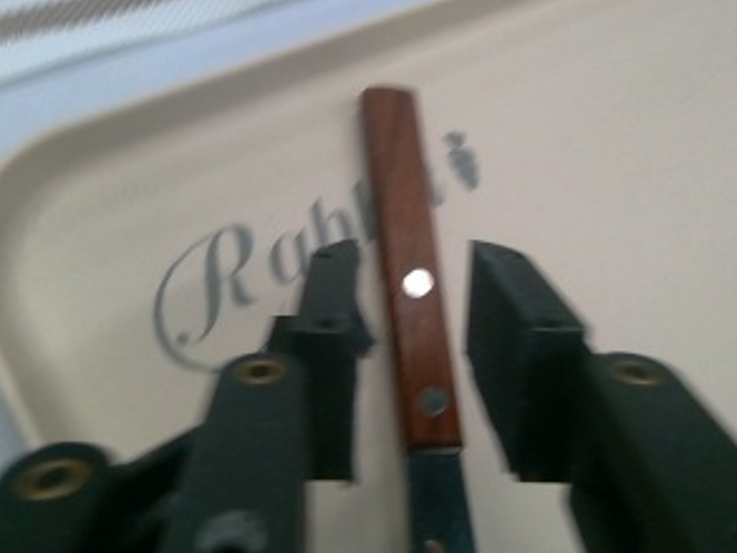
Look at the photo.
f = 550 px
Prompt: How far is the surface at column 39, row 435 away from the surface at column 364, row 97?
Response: Around 0.114 m.

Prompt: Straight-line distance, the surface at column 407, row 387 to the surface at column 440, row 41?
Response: Around 0.122 m.

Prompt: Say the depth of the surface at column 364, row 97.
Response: Around 0.154 m.

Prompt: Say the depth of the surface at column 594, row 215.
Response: Around 0.163 m.

